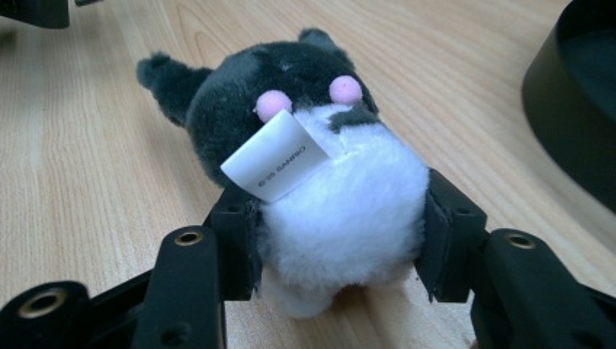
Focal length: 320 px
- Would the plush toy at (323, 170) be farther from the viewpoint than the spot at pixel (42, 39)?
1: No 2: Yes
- 1
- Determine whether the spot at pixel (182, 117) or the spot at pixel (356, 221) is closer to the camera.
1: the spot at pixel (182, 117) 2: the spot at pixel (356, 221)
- 2
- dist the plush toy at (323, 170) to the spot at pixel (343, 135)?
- 0.4 inches
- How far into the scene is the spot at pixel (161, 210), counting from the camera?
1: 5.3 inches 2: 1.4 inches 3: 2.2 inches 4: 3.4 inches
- 1
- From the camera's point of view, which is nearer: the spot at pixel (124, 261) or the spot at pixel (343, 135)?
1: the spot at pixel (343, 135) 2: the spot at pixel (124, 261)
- 1
